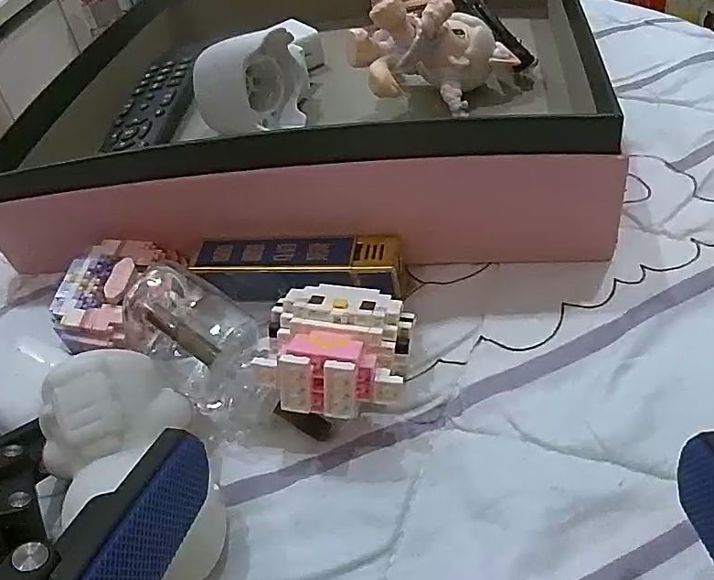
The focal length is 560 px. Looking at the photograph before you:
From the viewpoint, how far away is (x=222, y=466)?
169 millimetres

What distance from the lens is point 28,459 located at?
0.490ft

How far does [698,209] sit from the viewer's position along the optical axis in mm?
193

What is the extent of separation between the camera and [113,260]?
0.21m

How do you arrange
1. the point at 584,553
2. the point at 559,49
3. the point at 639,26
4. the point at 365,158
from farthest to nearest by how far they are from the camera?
the point at 639,26 > the point at 559,49 > the point at 365,158 > the point at 584,553

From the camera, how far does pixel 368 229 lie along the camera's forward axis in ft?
0.65

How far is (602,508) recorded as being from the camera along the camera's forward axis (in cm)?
13.3

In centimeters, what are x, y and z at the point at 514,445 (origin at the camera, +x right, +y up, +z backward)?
(4.4, -4.4, -15.2)

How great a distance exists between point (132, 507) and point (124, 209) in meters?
0.15

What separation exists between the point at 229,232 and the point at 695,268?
17.3cm

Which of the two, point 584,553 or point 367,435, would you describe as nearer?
point 584,553

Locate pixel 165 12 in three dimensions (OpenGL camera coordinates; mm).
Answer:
(-150, 204, -370)

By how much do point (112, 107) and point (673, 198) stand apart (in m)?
0.32

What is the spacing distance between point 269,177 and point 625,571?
0.16 metres

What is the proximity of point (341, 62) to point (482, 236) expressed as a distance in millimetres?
180

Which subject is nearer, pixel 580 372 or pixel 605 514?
pixel 605 514

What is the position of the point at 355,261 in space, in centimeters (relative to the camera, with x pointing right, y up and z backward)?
(-0.1, 1.0, -19.3)

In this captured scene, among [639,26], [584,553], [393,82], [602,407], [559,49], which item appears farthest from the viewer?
[639,26]

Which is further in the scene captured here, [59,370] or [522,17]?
[522,17]

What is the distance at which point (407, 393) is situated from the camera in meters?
0.17

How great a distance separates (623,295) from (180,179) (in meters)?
0.16

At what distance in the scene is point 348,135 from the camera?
0.17m

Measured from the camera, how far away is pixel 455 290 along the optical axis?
196 mm
